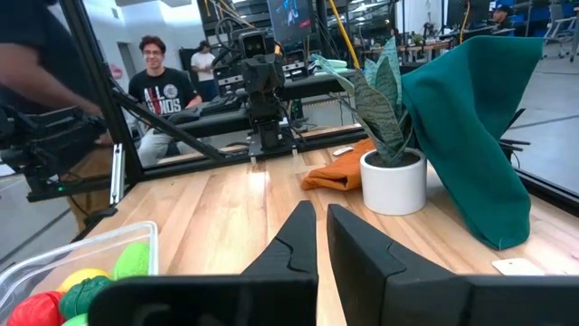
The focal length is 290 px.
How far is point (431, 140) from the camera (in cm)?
39.2
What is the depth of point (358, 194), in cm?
51.0
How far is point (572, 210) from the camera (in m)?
0.38
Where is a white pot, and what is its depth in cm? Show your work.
Location: (393, 186)
Edges: (362, 184), (425, 180)
Size in the image = sqrt((425 - 362)**2 + (184 - 180)**2) = 63 px
Physical size ~ 9.0 cm
Distance from the camera = focal length * physical size / size in the image = 290 * 9.0 / 63 = 41.4 cm
